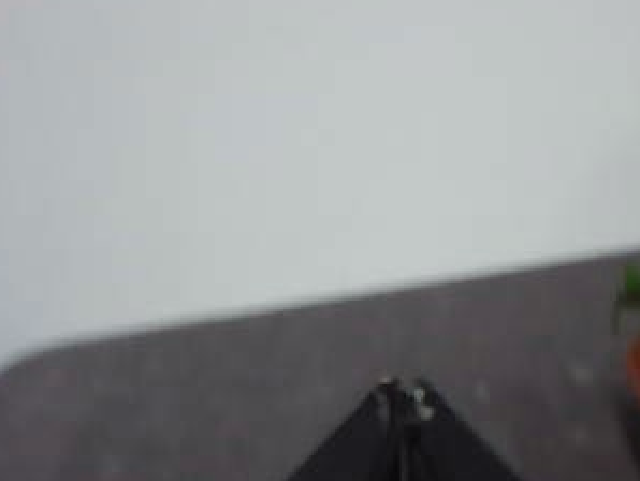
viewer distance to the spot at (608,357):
64 cm
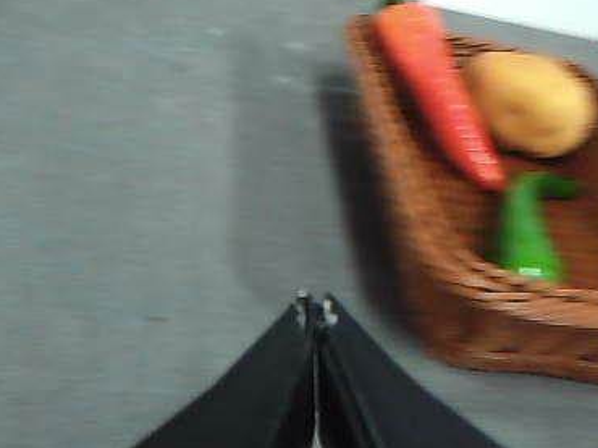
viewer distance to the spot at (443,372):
32 cm
